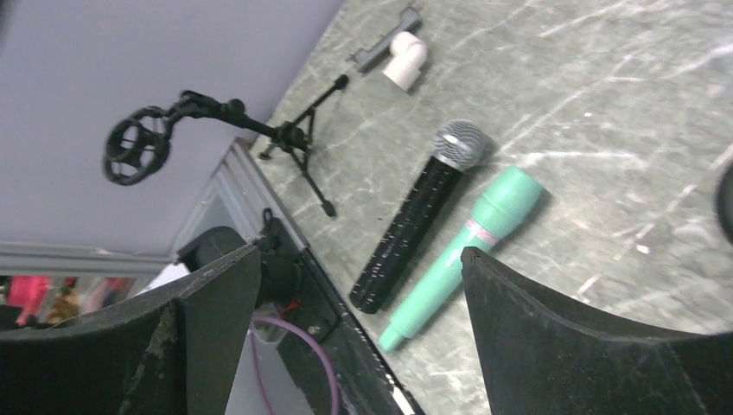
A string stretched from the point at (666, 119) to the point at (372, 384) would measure 15.0 in.
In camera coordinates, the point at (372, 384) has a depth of 16.5 in.
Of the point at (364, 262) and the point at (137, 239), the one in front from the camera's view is the point at (364, 262).
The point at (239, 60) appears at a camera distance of 23.0 in.
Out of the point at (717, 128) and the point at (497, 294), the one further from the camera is the point at (717, 128).
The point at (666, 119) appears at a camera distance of 12.1 in.
